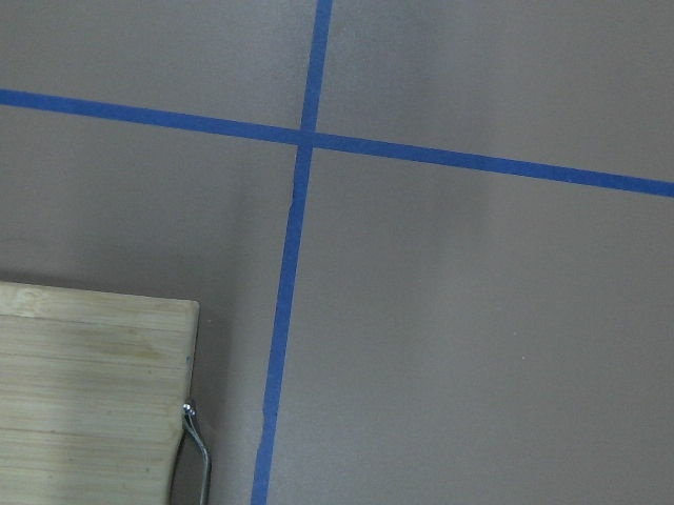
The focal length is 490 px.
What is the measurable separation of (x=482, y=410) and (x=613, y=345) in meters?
0.104

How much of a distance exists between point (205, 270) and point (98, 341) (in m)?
0.077

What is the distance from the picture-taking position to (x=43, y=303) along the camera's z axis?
0.296 metres

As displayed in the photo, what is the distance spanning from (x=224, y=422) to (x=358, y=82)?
0.245 meters

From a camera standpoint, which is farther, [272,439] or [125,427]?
[272,439]

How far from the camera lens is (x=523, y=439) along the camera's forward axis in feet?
1.097

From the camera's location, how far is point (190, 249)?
32.1 cm

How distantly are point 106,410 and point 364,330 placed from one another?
0.168m

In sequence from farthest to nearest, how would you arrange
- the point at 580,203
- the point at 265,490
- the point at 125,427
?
the point at 580,203 > the point at 265,490 > the point at 125,427

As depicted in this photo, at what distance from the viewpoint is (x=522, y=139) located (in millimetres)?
341

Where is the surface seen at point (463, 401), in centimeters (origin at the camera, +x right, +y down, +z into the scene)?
(8.6, 10.3, 33.2)

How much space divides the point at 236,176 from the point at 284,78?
7.4 centimetres

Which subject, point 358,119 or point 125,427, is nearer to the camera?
point 125,427

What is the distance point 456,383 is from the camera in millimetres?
332

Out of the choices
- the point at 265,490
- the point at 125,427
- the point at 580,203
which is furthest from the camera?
the point at 580,203

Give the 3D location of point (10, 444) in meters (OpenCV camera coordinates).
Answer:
(-0.197, 0.117, 0.291)

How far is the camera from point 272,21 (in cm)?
33.1

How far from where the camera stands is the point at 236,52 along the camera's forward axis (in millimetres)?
328

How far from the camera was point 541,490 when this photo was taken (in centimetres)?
33.4

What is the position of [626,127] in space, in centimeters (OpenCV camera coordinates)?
(20.6, -8.8, 34.8)

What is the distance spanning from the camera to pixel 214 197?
1.062 feet

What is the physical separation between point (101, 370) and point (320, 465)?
15.2 centimetres

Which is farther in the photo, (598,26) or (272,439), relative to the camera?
(598,26)
